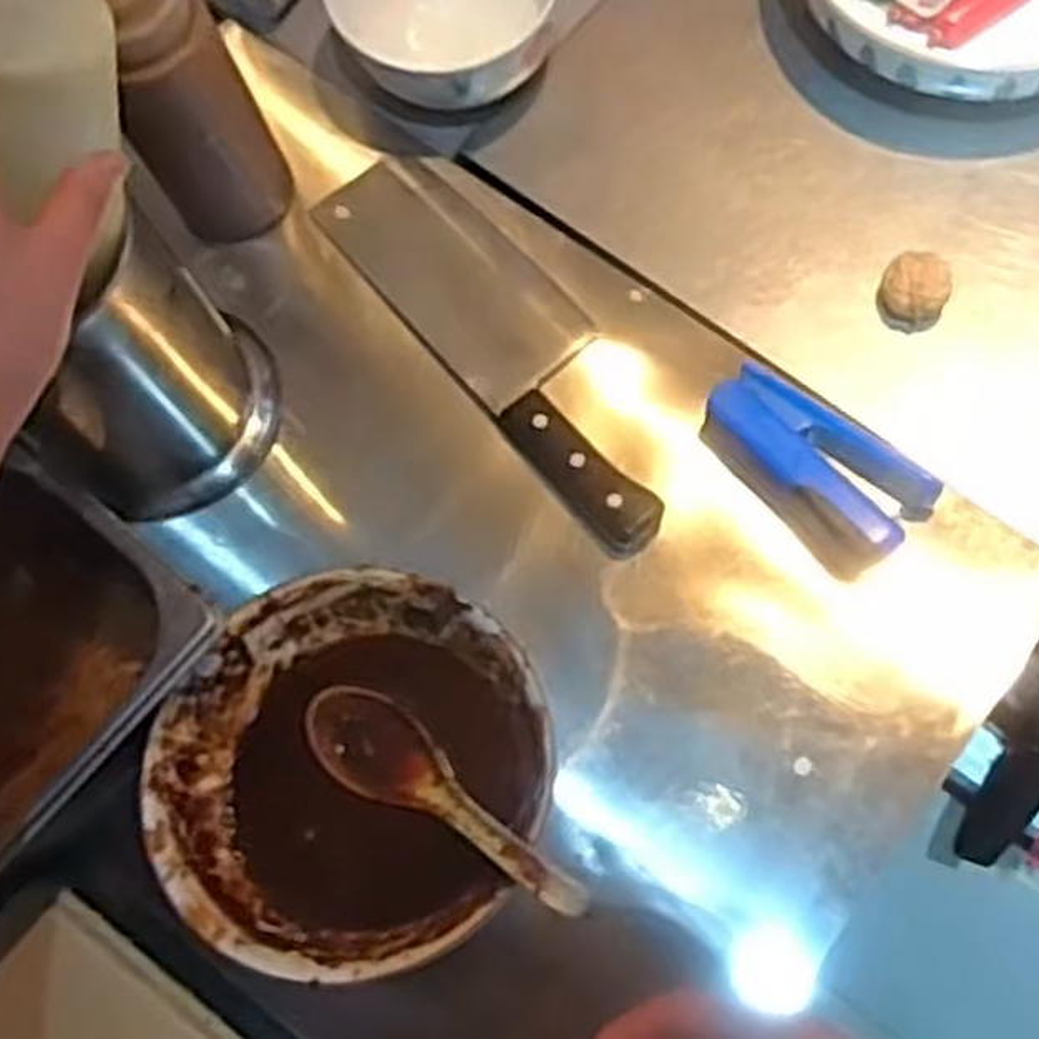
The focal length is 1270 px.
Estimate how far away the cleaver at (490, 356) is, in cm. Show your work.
Edges: (351, 181), (660, 530)
Real size parallel to the image plane: about 24.9 cm
Apparent size = sqrt((660 - 351)^2 + (530 - 181)^2) = 466 px
Depth = focal length * real size / apparent size = 1270 * 24.9 / 466 = 67.9 cm
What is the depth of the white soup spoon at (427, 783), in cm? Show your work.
Edges: (310, 701), (588, 910)
Real size parallel to the image plane: about 15.3 cm
Apparent size = sqrt((588 - 310)^2 + (910 - 701)^2) = 348 px
Depth = focal length * real size / apparent size = 1270 * 15.3 / 348 = 55.8 cm
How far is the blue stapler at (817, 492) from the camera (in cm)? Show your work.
Edges: (722, 379), (894, 551)
Real size parallel to the image plane: about 12.3 cm
Apparent size = sqrt((894 - 722)^2 + (551 - 379)^2) = 243 px
Depth = focal length * real size / apparent size = 1270 * 12.3 / 243 = 64.3 cm
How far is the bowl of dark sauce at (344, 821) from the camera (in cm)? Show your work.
Edges: (140, 774), (554, 774)
Real size parallel to the image plane: about 18.9 cm
Apparent size = 554 - 140 = 414 px
Depth = focal length * real size / apparent size = 1270 * 18.9 / 414 = 58.0 cm
